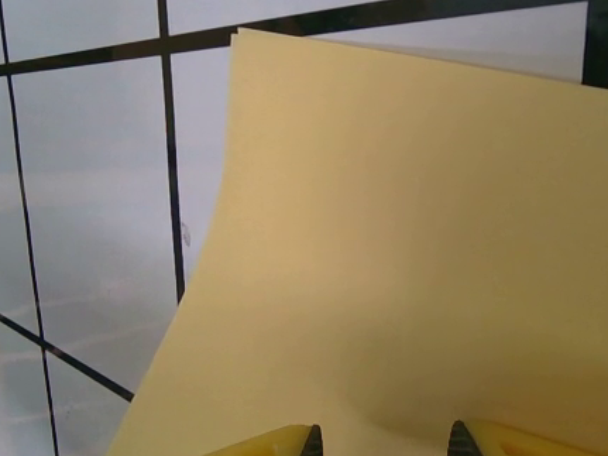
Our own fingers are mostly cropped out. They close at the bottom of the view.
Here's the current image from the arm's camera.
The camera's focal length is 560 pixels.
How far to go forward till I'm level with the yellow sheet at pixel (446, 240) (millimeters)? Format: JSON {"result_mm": 12}
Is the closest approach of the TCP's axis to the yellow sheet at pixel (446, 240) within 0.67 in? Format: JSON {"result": false}
